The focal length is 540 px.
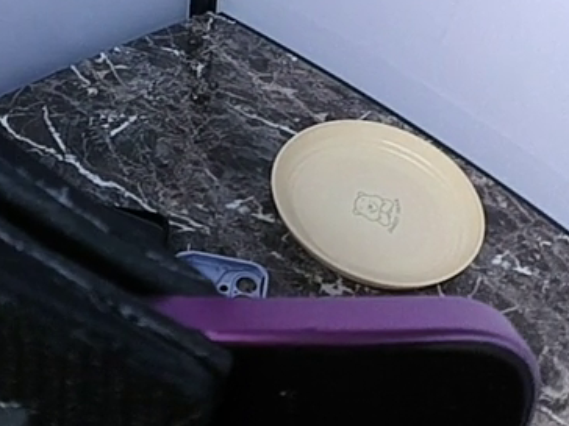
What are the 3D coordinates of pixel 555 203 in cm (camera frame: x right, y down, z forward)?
(30.2, -0.7, 54.7)

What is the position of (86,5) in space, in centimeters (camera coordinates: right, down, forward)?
(-24.2, -25.9, 60.0)

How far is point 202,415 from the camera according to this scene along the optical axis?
44 mm

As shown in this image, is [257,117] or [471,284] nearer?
[471,284]

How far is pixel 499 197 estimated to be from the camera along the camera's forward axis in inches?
21.21

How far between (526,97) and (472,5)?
0.11m

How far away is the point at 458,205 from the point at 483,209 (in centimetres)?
4.9

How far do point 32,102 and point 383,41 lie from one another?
1.320ft

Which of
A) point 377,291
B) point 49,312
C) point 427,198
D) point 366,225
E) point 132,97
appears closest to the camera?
point 49,312

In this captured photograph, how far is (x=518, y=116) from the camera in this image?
1.746 feet

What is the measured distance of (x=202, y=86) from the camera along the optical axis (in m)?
0.58

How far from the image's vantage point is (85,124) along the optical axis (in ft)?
1.66

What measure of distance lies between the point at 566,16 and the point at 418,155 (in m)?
0.21

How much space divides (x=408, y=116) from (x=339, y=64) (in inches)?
4.35

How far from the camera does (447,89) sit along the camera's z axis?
0.57 m

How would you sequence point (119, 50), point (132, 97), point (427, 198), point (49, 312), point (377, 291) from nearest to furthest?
1. point (49, 312)
2. point (377, 291)
3. point (427, 198)
4. point (132, 97)
5. point (119, 50)

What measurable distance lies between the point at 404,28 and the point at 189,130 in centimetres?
26.7

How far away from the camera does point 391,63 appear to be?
0.61 metres

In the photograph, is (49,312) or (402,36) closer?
(49,312)

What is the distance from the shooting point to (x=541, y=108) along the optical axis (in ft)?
1.68

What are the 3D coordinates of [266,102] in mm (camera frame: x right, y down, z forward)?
(-19, -121, 578)

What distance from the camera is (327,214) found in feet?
1.55

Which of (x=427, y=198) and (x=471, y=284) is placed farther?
(x=427, y=198)
